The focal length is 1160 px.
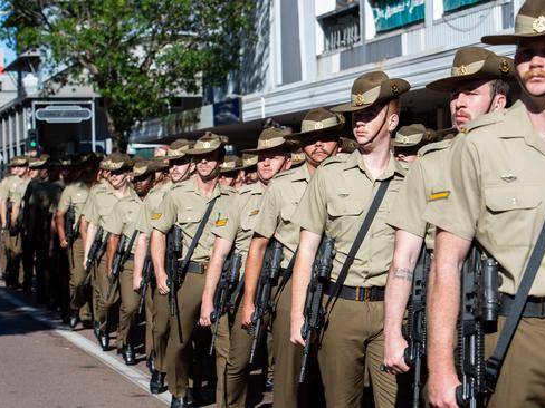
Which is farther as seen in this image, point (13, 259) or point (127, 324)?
point (13, 259)

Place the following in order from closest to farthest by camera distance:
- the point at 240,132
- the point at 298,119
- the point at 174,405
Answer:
the point at 174,405
the point at 298,119
the point at 240,132

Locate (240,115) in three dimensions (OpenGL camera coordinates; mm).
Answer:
(-739, 2063, -26970)

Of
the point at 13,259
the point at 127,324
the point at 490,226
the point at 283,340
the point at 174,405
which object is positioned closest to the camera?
the point at 490,226

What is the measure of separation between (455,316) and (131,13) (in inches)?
923

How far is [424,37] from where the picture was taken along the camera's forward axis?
23.9 m

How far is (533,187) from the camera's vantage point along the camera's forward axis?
3.94 m

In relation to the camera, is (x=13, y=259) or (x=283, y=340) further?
(x=13, y=259)

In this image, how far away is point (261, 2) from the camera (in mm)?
31834

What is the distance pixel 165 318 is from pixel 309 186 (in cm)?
374

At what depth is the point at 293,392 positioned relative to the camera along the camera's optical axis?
6702 mm

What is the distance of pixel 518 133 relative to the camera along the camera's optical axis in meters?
4.01

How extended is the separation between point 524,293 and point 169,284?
5.85 metres

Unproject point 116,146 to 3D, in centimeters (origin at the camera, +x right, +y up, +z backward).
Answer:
(-389, 143, -2905)

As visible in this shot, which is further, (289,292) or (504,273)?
(289,292)

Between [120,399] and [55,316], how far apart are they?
21.5ft

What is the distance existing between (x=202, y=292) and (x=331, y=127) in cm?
219

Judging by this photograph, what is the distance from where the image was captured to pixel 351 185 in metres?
6.24

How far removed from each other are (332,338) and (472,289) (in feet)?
7.30

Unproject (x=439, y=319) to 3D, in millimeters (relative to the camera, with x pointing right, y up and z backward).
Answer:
(561, -389, -3884)

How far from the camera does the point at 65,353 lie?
1226 cm

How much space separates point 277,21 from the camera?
30993 mm

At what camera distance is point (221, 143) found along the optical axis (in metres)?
9.49
